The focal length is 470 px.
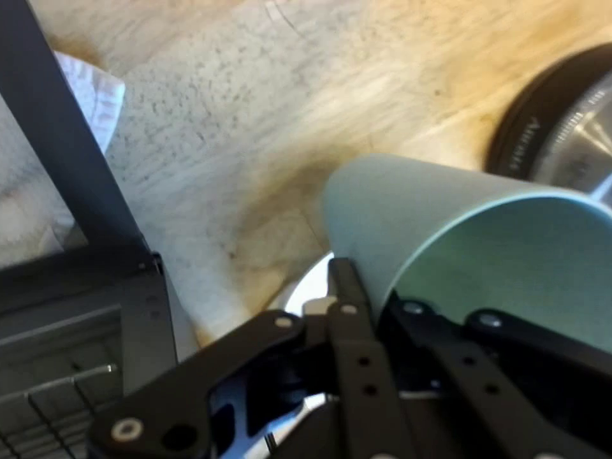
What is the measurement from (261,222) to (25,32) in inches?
7.05

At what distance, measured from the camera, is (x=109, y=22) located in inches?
9.39

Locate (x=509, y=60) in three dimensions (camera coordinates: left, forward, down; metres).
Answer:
(-0.132, 0.318, -0.111)

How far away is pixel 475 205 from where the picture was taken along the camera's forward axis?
0.434 ft

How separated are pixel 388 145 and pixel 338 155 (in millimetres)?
35

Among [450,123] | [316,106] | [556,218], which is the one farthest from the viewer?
[450,123]

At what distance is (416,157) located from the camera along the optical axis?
333mm

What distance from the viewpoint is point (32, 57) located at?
0.190m

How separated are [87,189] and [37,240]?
0.220ft

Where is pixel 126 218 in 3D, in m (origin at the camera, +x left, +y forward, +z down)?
(0.101, 0.255, -0.006)

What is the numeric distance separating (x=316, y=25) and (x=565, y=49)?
0.575 ft

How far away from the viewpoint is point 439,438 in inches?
3.42

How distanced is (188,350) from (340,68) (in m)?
0.190

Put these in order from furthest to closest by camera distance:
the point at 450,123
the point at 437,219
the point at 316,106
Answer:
the point at 450,123 > the point at 316,106 > the point at 437,219

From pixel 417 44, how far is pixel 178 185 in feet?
0.565

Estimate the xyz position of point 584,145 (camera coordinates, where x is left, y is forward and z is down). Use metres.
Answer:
(-0.165, 0.293, -0.050)

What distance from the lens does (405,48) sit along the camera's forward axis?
0.293 metres

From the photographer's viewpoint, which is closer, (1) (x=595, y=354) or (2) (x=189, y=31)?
(1) (x=595, y=354)

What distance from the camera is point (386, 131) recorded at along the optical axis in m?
0.317

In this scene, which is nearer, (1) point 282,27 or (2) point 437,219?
(2) point 437,219

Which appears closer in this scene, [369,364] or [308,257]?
[369,364]

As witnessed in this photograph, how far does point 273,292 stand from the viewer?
0.356 m

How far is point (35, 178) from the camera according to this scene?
0.831ft
